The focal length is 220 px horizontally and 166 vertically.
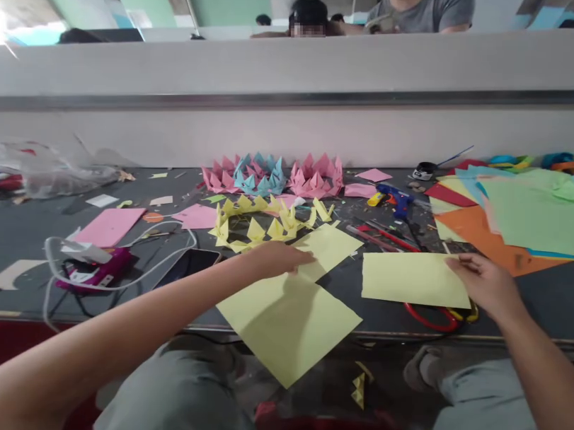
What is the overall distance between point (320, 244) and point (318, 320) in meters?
0.176

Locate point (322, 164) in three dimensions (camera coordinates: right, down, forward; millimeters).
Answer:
(104, -192, 633)

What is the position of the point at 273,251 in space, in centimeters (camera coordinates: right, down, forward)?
(-1.8, 7.1, 32.9)

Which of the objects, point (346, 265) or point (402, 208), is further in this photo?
point (402, 208)

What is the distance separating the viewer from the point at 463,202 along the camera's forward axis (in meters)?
0.526

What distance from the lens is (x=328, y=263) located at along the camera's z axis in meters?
0.410

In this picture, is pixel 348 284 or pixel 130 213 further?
pixel 130 213

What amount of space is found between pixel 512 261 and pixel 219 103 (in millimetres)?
1074

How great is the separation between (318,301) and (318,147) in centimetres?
61.0

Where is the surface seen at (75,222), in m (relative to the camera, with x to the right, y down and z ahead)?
(-0.495, 0.022, 0.576)

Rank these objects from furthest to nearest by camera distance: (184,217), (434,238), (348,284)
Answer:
1. (184,217)
2. (434,238)
3. (348,284)

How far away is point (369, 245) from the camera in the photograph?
43.4 centimetres

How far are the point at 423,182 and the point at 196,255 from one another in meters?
0.627

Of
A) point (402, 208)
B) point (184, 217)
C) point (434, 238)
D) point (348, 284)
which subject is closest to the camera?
point (348, 284)

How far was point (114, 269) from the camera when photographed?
42.6 cm

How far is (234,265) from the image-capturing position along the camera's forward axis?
286 millimetres

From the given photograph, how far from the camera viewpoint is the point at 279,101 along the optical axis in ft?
2.854

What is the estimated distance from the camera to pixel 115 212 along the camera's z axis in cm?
59.3

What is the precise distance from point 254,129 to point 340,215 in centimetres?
51.6

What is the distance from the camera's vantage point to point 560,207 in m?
0.462

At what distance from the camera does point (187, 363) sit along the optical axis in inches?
12.73

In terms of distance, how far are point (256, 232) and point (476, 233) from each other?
463 mm

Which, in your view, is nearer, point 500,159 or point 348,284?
point 348,284
